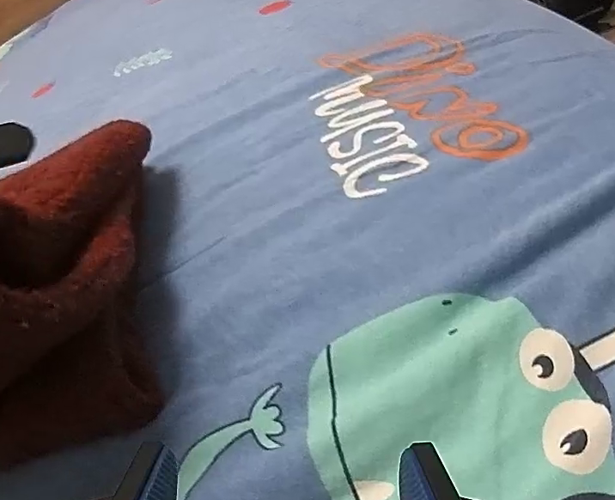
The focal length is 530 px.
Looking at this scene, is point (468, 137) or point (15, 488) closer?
point (15, 488)

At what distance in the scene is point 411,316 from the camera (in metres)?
0.204

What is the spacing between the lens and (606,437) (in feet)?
0.491

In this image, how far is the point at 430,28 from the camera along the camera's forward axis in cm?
41.8

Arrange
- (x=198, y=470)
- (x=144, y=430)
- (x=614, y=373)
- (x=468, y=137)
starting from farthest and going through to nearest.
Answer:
(x=468, y=137) → (x=144, y=430) → (x=198, y=470) → (x=614, y=373)

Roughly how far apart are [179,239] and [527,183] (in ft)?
0.637

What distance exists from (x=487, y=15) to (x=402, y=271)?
309 mm

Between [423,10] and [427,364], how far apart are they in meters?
0.382

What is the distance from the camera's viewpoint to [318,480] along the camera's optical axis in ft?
0.565

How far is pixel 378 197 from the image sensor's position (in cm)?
27.0

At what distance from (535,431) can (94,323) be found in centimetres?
18.9

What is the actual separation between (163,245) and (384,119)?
155 mm

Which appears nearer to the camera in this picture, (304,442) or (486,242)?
(304,442)

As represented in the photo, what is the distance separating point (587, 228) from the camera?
0.214m

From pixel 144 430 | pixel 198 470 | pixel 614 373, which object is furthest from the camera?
pixel 144 430

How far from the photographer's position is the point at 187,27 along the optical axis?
0.660m

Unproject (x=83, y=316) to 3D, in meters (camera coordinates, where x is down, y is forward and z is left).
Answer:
(0.027, 0.215, 0.097)

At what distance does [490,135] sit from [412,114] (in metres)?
0.057

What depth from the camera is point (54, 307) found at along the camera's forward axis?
0.203 metres

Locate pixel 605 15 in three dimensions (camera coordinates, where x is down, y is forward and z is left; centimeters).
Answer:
(-70.2, 125.9, -85.5)

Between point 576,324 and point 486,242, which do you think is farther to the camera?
point 486,242

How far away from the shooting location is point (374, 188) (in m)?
0.277

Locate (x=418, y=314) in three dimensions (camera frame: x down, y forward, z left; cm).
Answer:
(2.5, 20.4, -4.4)
